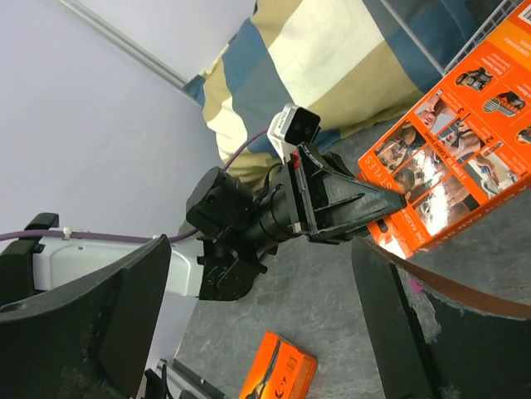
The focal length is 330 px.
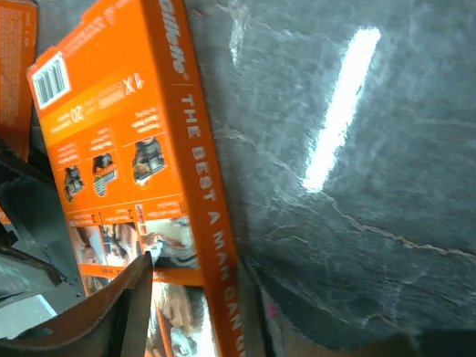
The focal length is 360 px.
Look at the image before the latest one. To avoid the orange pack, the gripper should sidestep left.
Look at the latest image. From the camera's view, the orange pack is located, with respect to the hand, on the left.
